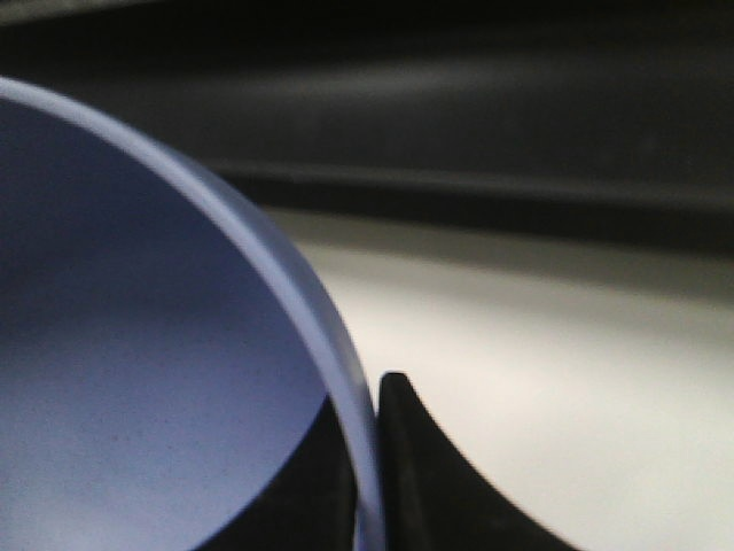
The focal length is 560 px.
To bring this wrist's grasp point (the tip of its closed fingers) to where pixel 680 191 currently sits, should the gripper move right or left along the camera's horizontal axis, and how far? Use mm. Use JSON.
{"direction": "right", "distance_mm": 133}

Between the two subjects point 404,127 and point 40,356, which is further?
point 404,127

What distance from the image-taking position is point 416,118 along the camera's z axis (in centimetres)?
32.3

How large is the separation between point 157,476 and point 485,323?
239 millimetres

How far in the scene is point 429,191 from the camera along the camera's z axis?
0.298 meters

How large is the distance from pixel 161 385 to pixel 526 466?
0.256 metres

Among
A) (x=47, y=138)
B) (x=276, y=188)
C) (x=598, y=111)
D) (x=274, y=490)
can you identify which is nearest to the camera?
(x=274, y=490)

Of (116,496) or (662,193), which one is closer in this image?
(116,496)

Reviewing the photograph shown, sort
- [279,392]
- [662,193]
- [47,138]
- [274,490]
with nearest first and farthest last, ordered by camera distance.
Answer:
[274,490] < [47,138] < [279,392] < [662,193]

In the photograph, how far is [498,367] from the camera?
1.137 feet

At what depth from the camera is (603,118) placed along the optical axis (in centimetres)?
27.3

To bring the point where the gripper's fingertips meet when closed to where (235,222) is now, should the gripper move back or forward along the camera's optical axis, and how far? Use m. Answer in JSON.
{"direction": "back", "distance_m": 0.026}

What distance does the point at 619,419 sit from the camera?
0.310m

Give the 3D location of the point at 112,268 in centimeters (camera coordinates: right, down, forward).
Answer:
(-6.5, 0.1, 14.2)

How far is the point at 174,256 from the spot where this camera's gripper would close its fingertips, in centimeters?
6.2

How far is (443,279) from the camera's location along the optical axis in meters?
0.367

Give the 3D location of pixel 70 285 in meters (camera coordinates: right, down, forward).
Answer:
(-0.077, 0.006, 0.145)

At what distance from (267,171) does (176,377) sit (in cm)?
22.7

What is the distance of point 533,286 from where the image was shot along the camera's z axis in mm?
335

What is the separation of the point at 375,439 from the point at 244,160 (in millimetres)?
311

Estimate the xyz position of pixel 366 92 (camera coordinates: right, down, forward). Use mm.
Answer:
(-3, -105, 344)

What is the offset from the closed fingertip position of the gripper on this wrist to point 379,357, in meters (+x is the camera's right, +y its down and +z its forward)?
(0.005, 0.034, 0.276)

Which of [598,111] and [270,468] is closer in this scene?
[270,468]

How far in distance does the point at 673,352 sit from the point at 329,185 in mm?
208

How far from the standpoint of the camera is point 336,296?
412 millimetres

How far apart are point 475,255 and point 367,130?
0.103m

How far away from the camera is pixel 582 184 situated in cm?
26.6
